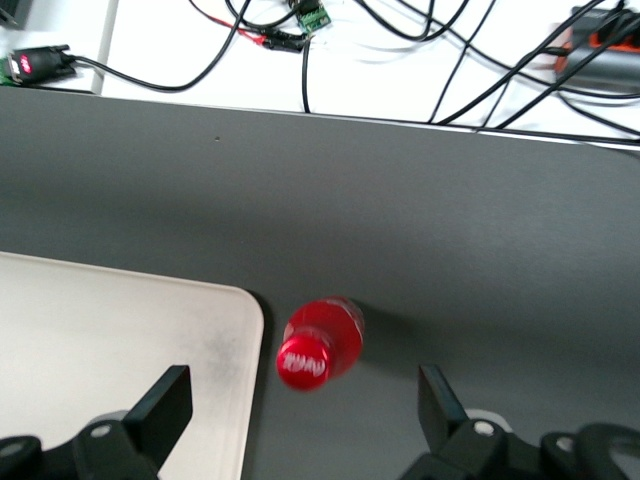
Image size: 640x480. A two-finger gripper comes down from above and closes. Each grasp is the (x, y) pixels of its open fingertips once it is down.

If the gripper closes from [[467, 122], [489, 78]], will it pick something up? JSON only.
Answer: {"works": false, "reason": "slips"}

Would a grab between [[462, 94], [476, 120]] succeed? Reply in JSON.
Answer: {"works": true}

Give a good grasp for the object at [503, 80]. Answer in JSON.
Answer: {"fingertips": [[458, 85], [499, 116]]}

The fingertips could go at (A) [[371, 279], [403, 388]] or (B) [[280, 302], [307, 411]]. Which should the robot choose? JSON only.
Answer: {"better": "B", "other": "misses"}

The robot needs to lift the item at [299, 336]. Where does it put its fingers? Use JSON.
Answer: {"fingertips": [[283, 313], [356, 367]]}

